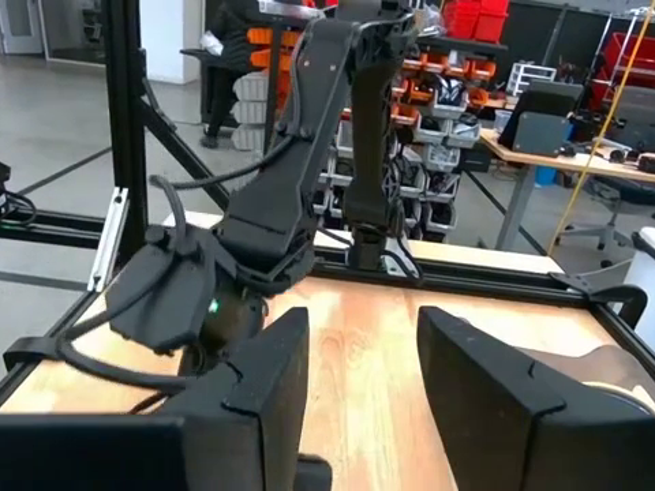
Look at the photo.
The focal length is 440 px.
Q: Can you tell if point 532,60 is more than 2 metres away from the camera?
A: yes
Q: Which is at a greater distance from the camera, point 325,32 or point 251,313?
A: point 325,32
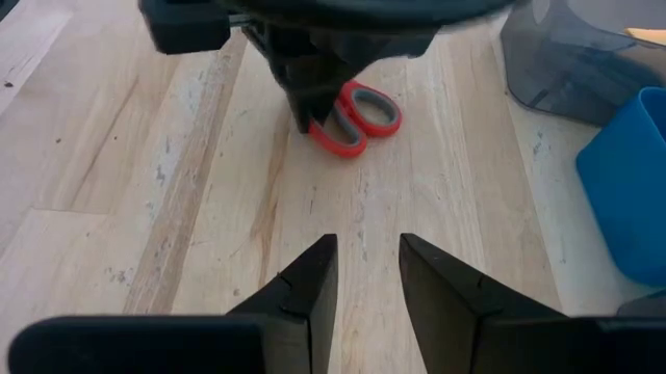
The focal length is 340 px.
Q: Can you tell if point 163,324 is more than 0.02 metres away from the camera?
A: yes
Q: Which is at a greater distance from the camera, point 426,283 or point 230,198?
A: point 230,198
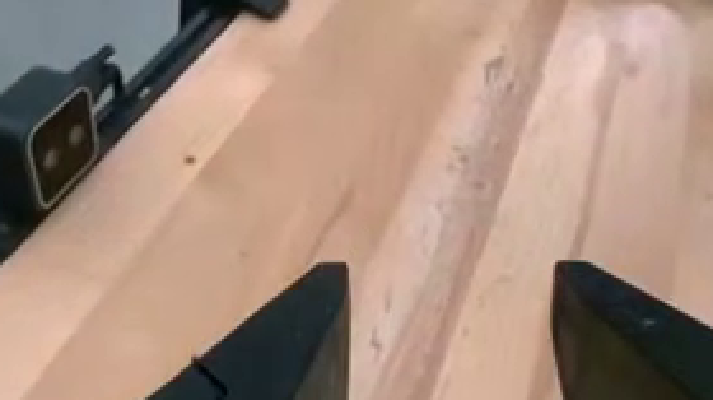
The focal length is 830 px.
Q: Can you tell if point 204,67 is more than 0.3 metres away from the camera?
A: yes
Q: Which is at a greater distance from the camera, point 406,21 or point 289,261?
A: point 406,21
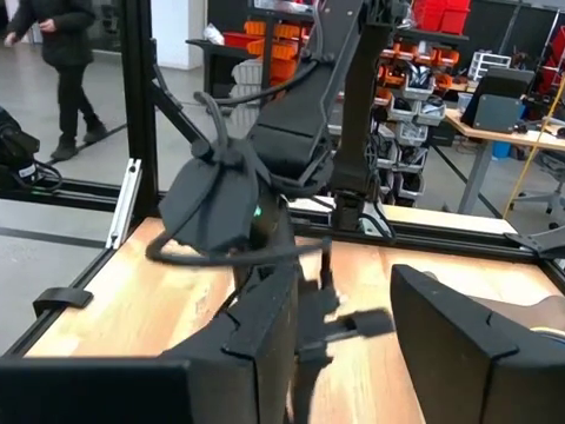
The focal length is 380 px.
Q: Can you tell if point 317,295 is more than 0.1 metres away from the camera?
A: yes
Q: Which is at a greater distance from the camera, point 444,44 or point 307,87?
A: point 444,44
